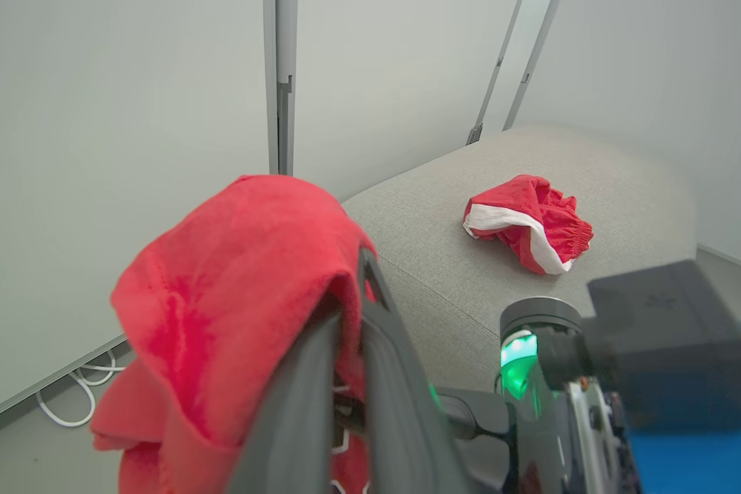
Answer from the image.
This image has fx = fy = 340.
Side to side, the width of the cloth near (519, 213) is about 16.3 centimeters.
